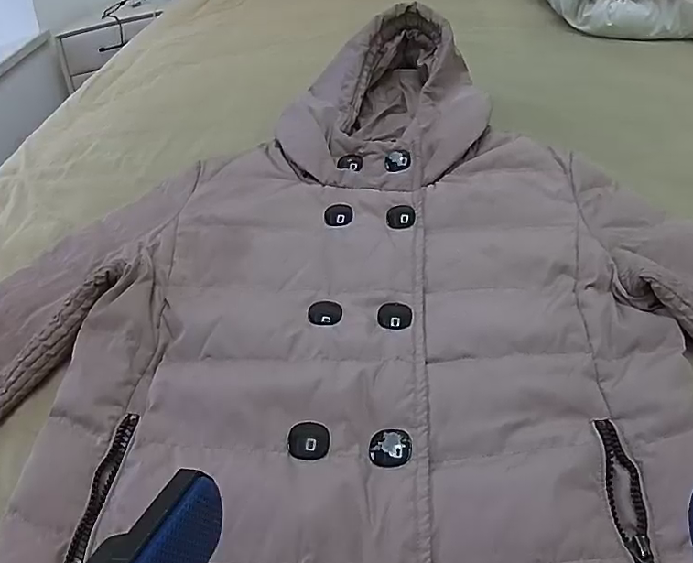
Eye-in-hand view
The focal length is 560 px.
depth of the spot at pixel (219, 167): 62.0 centimetres
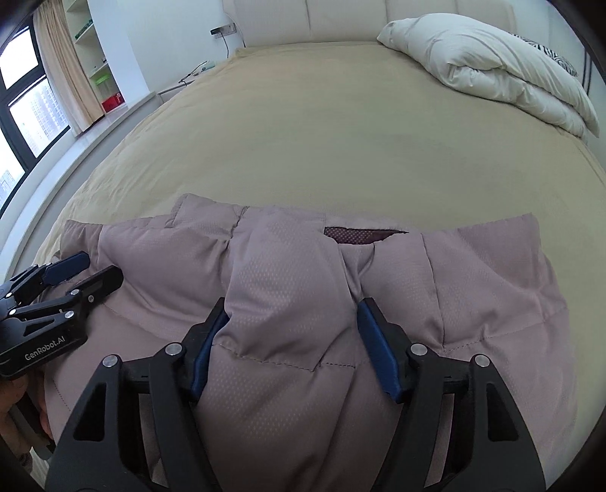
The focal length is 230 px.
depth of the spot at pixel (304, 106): 44.5 centimetres
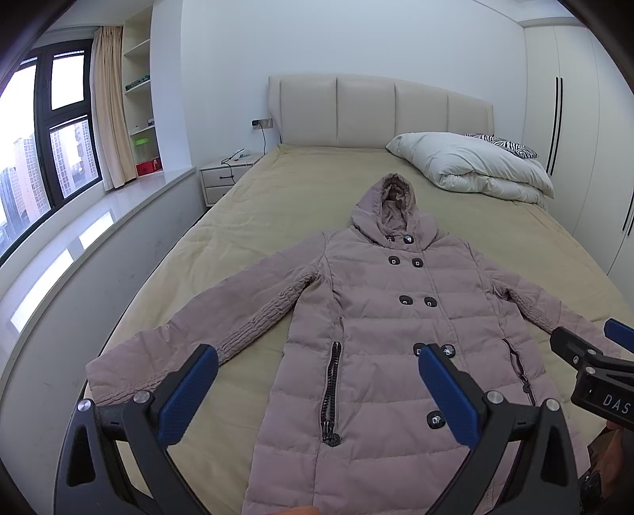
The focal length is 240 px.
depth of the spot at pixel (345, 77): 132.1 centimetres
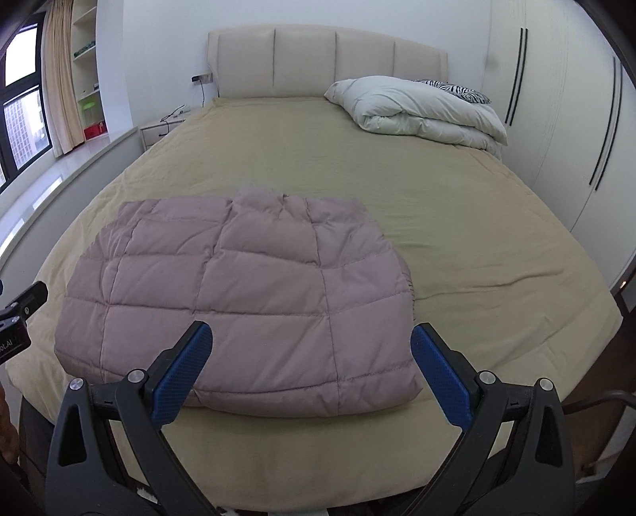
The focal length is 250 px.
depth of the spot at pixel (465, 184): 74.1 centimetres
